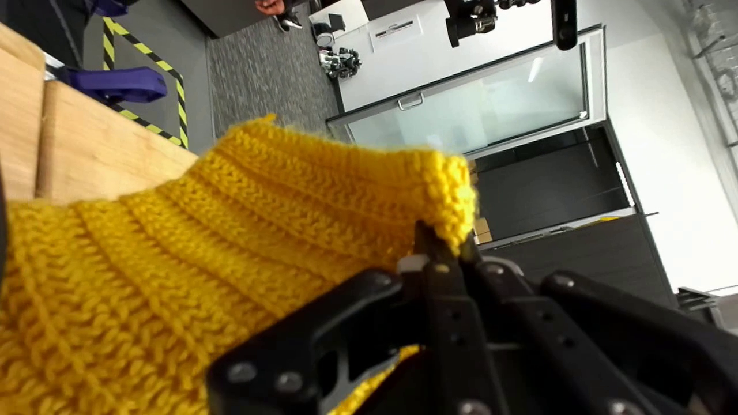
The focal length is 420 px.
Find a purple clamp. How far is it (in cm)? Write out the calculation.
Position in the image: (134, 85)
Edges: (117, 70), (118, 102)
Apparent size = √((118 − 117)² + (102 − 70)²) = 32 px
True size ≈ 2.7 cm
Distance = focal length × true size ÷ apparent size = 420 × 2.7 ÷ 32 = 35.4 cm
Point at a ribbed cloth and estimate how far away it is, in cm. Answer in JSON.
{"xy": [262, 240], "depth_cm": 18.3}
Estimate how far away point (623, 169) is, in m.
4.113
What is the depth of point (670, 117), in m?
4.055
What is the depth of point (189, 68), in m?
2.292
